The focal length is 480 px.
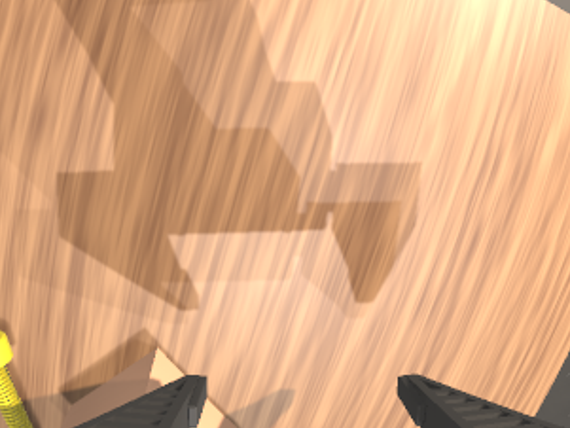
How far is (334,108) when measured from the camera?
0.509ft

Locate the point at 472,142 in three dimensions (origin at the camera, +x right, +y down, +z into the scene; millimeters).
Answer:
(67, -25, 163)

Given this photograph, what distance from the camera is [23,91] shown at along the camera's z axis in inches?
5.59

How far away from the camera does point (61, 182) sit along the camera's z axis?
0.151m

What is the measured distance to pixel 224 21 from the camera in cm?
14.4

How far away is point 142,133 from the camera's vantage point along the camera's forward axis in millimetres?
150

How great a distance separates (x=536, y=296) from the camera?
0.182 m

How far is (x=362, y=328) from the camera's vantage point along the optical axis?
17.6 centimetres

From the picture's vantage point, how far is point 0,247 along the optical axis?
0.154m

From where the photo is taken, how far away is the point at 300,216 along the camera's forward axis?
16.3 cm

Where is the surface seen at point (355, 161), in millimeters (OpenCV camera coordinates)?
(24, -17, 160)

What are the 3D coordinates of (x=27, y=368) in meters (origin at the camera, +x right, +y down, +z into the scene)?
(-0.102, 0.061, 0.166)
